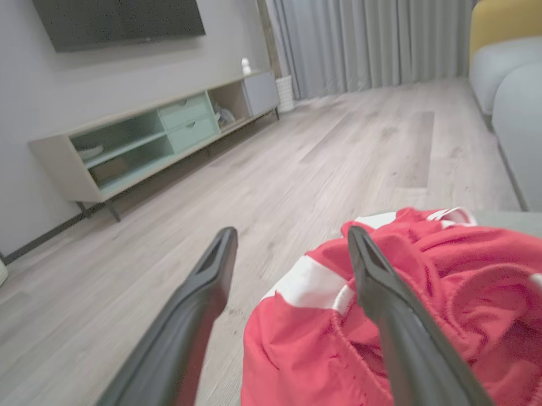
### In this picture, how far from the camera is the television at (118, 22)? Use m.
1.8

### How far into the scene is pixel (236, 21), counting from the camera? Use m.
2.8

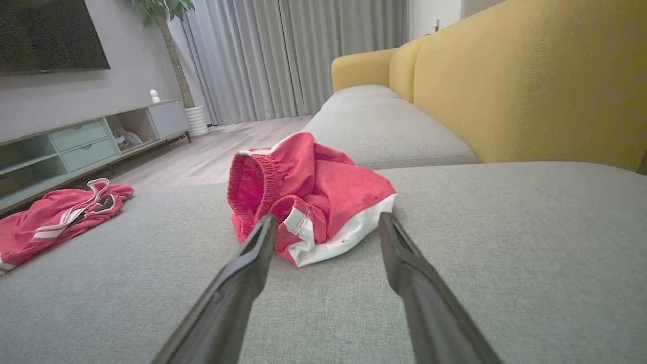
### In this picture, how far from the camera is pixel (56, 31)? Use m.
1.8

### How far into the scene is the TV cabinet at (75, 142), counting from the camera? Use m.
1.8

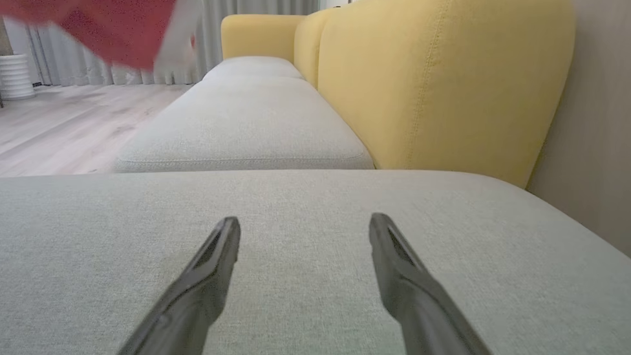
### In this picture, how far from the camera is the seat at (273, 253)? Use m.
0.3

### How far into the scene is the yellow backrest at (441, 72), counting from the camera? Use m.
0.6

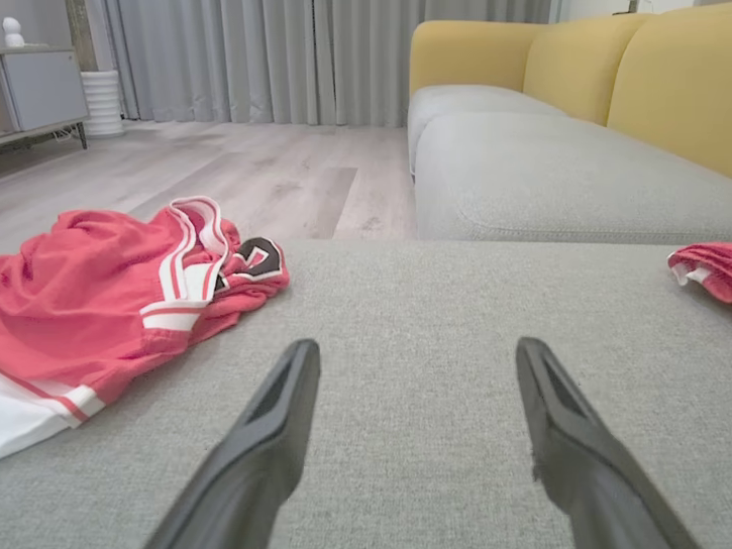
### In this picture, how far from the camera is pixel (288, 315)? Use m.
0.3

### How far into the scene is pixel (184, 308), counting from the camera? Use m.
0.3

